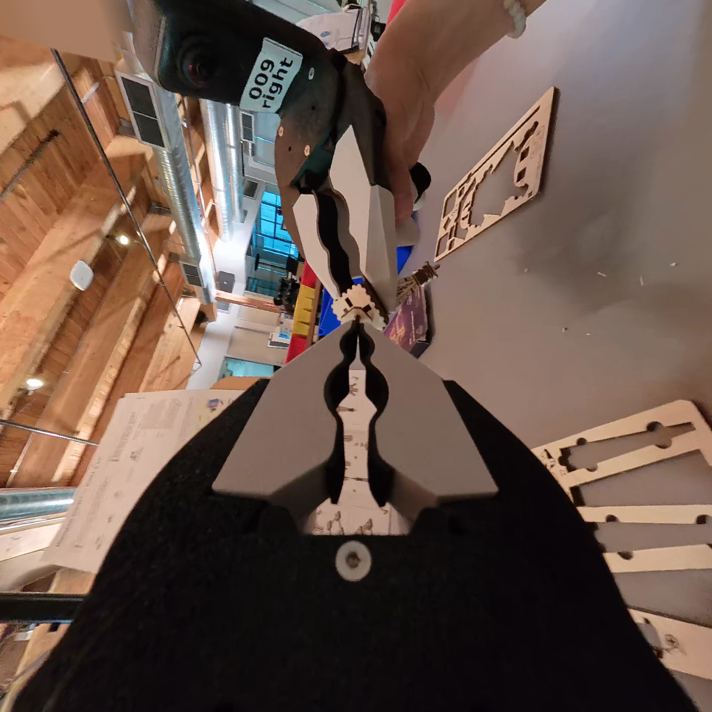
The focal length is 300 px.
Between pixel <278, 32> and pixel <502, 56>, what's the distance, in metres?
0.30 m
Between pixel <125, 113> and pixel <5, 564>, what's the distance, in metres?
5.02 m
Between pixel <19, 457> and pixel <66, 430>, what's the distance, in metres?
0.45 m
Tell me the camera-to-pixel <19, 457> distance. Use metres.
3.33 m
